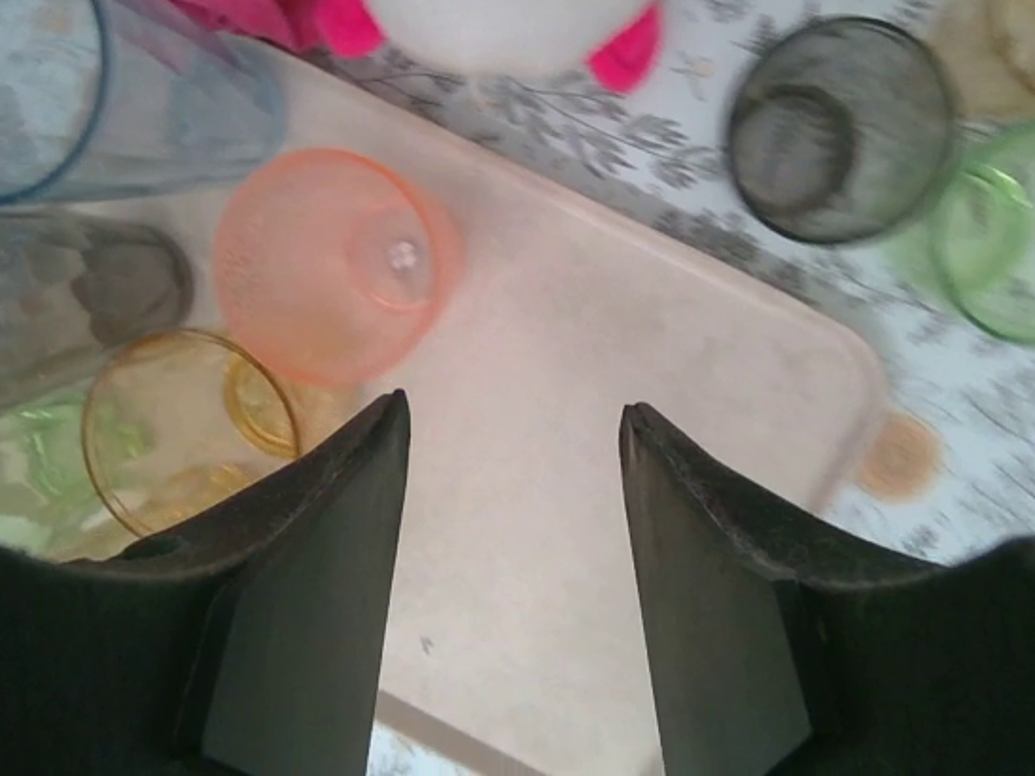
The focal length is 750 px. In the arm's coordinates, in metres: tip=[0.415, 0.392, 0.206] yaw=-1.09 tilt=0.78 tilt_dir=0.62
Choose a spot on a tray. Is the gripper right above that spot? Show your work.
Tray: at (583, 313)
Going straight down, the gripper lands at: (573, 321)
Gap right in the picture ≈ 0.004 m
Gap up in the picture ≈ 0.004 m
Picture right, in the arm's axes = (cos(yaw), sin(yaw)) = (cos(-1.09), sin(-1.09)) = (0.462, -0.887)
Picture up, in the arm's axes = (-sin(yaw), cos(yaw)) = (0.887, 0.462)
Move = gap right × picture right + gap up × picture up = 0.004 × (0.462, -0.887) + 0.004 × (0.887, 0.462) = (0.005, -0.002) m
Target = tip + move = (0.415, 0.392) + (0.005, -0.002) = (0.420, 0.390) m
Length of the move = √(0.005² + (-0.002)²) = 0.005 m
Lined up (within 0.02 m)? 0.005 < 0.02, so yes
